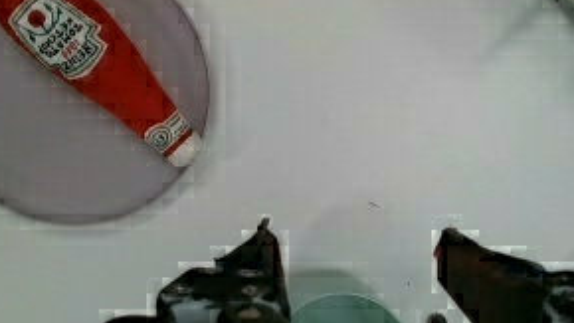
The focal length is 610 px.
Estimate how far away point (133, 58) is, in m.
0.495
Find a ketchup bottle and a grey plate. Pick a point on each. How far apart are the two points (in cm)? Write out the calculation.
Ketchup bottle: pixel (95, 62), depth: about 48.3 cm
Grey plate: pixel (12, 171), depth: about 52.3 cm
Offset across the image: about 11.8 cm
Depth offset = 52.3 - 48.3 = 4.0 cm
Total distance = sqrt(offset across the image^2 + depth offset^2) = sqrt(11.8^2 + 4.0^2) = 12.5 cm
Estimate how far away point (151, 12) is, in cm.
51.6
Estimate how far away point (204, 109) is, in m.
0.519
